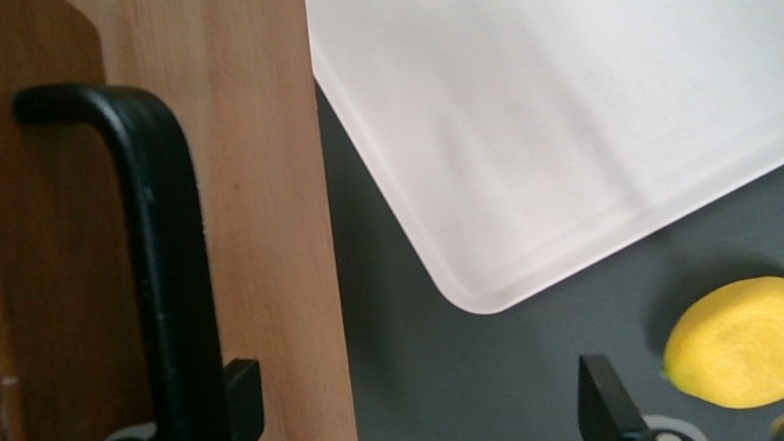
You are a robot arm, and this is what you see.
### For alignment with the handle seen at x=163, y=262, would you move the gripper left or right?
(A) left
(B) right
(A)

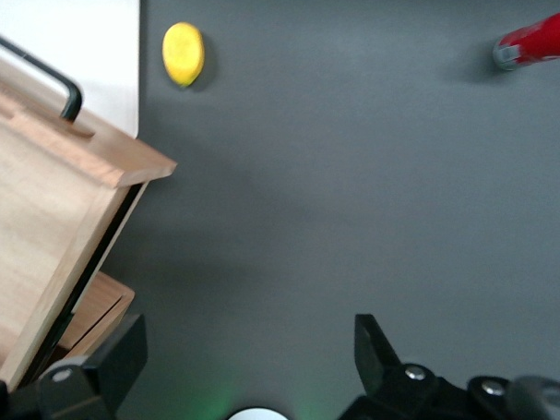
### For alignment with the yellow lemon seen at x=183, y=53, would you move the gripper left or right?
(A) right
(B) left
(B)

